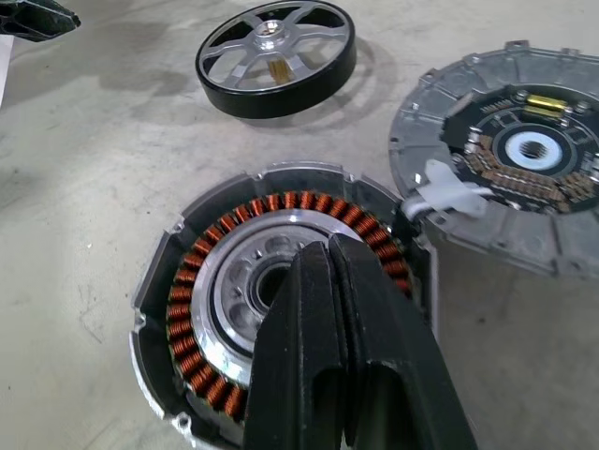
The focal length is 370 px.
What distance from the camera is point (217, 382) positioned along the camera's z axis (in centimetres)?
10.9

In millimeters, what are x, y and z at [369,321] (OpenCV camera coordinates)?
(13, 16, 63)

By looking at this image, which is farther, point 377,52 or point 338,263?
point 377,52

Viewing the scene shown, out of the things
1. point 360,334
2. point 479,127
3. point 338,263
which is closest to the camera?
point 360,334

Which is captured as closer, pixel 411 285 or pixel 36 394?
pixel 411 285

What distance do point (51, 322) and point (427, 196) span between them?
0.520ft

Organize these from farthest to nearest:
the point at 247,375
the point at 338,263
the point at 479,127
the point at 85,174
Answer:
1. the point at 85,174
2. the point at 479,127
3. the point at 247,375
4. the point at 338,263

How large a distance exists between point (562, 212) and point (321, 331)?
0.304 ft

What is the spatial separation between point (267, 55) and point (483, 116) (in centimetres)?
10.7

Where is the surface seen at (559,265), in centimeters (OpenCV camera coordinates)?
(7.2, 1.1, 10.0)

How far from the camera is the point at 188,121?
0.21m

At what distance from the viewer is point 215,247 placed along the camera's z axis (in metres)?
0.13

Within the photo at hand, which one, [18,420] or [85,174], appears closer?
[18,420]

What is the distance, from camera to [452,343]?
0.12m

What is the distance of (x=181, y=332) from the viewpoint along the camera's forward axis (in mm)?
117

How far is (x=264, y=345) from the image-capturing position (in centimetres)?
6.4

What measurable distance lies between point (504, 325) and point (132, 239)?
6.12 inches

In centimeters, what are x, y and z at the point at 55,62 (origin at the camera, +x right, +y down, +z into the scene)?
(-18.4, -12.5, 27.9)

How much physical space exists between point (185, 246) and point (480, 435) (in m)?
0.11

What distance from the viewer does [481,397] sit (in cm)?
11.0

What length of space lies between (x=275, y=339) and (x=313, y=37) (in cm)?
17.2

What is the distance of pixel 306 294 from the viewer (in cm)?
6.9

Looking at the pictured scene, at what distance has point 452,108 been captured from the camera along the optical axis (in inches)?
5.41
